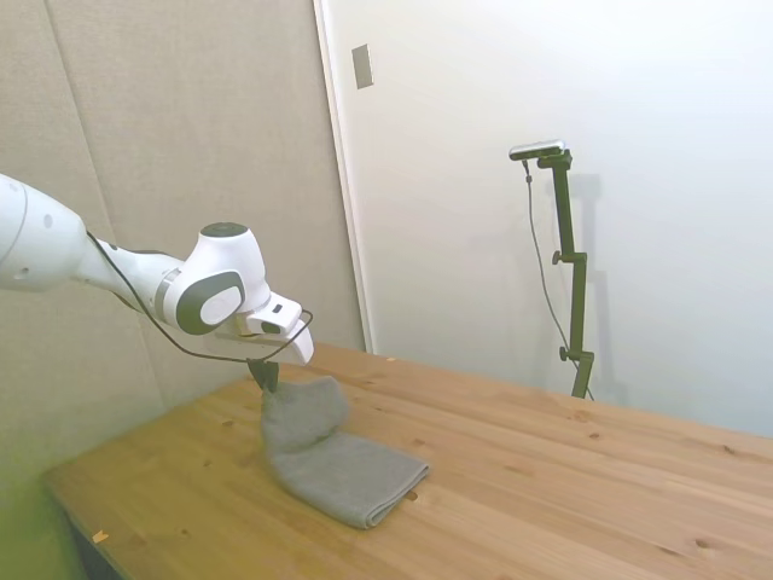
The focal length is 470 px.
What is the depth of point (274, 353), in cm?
81.6
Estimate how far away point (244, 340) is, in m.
0.82
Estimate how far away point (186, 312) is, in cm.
64.2
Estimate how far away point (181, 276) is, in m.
0.66
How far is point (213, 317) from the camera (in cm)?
66.9
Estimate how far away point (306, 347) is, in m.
0.80
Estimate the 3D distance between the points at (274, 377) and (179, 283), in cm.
29.8
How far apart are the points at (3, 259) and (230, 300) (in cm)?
27.9
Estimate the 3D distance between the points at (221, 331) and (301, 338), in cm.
15.0
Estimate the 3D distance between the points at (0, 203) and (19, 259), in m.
0.05
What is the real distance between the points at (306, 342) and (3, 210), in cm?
45.4
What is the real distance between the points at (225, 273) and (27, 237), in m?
0.26
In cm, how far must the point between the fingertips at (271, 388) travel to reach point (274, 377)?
3.7
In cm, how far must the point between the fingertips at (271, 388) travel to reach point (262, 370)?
5.4
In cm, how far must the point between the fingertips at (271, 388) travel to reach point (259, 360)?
8.0
